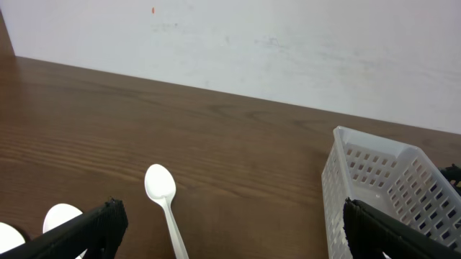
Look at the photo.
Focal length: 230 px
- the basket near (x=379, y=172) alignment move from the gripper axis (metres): 0.234 to the right, 0.150 down
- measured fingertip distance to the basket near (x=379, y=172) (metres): 0.361
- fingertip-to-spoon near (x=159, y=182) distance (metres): 0.235
